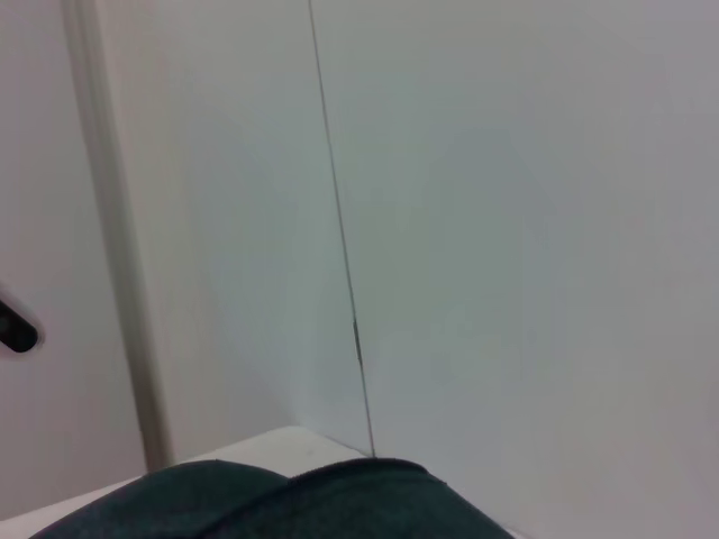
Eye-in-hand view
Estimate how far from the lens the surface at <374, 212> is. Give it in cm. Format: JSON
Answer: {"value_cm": 56.6}
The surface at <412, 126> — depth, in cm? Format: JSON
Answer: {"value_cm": 50.2}
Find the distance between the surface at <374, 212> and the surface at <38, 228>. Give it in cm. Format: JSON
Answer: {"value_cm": 86.9}
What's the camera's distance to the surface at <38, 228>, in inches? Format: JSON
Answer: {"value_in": 47.6}
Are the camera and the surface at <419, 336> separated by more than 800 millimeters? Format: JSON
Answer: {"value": false}
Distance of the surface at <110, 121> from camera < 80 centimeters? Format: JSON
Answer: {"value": false}
